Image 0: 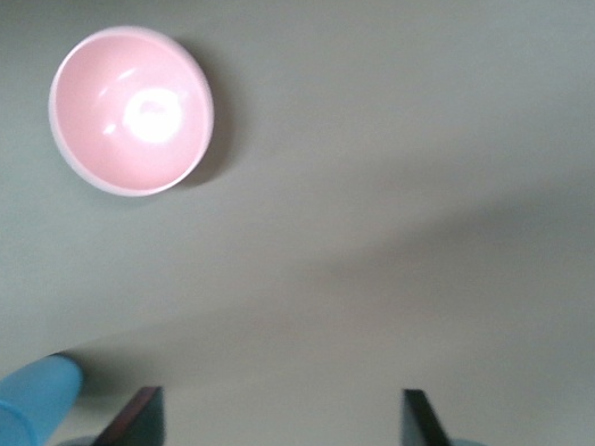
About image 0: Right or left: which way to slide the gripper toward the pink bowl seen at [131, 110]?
left
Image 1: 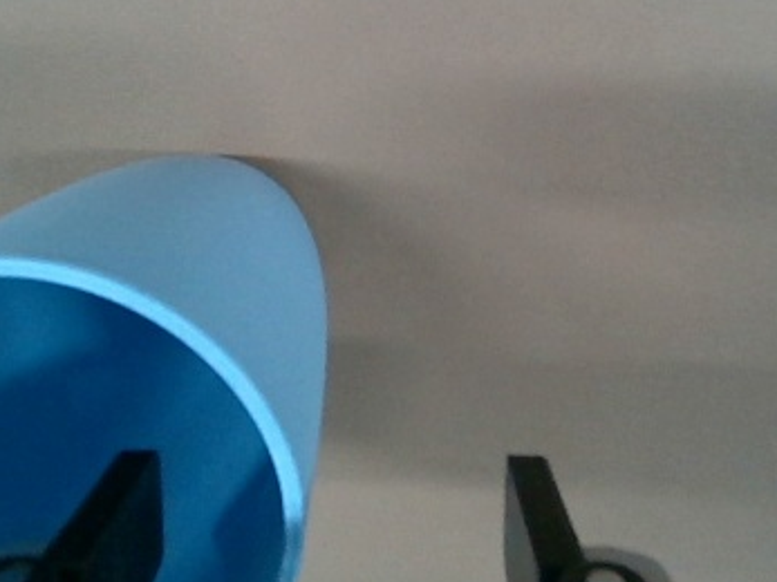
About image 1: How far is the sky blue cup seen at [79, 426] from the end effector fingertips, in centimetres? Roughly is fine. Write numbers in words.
six centimetres
